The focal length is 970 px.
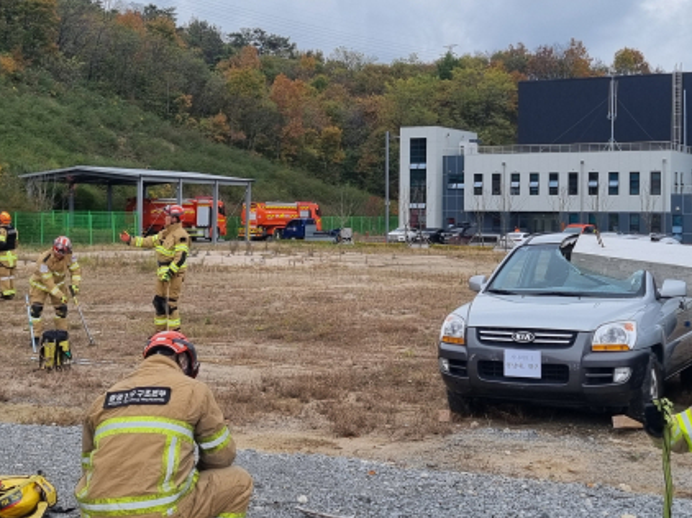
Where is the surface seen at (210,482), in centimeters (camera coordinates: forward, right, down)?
(465, -64, 106)

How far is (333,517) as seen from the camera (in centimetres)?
585

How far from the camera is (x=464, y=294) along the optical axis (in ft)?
77.2

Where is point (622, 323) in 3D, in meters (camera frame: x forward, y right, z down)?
(8.34, 2.38, 0.56)

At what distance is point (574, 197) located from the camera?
7150 centimetres

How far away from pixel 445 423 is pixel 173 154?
235 feet

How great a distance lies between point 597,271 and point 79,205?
55.9m

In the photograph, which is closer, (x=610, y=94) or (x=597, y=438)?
(x=597, y=438)

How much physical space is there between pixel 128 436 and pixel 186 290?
779 inches

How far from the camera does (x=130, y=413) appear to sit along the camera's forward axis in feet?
14.7

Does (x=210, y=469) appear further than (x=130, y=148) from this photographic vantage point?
No

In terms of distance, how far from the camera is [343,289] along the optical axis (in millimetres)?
24959

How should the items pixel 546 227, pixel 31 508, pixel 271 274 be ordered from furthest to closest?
pixel 546 227
pixel 271 274
pixel 31 508

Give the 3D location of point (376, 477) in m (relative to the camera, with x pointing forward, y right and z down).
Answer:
(6.80, 0.21, 1.52)

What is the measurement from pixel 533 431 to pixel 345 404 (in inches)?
85.1

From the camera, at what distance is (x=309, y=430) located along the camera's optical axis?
882 centimetres

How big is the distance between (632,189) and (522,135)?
40.9 feet

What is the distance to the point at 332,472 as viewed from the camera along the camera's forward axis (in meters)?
6.93

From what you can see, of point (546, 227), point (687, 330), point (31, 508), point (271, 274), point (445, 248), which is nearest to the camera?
point (31, 508)

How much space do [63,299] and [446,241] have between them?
5028 cm

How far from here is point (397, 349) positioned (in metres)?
14.1

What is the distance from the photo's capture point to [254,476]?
22.5ft

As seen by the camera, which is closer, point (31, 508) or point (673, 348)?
point (31, 508)
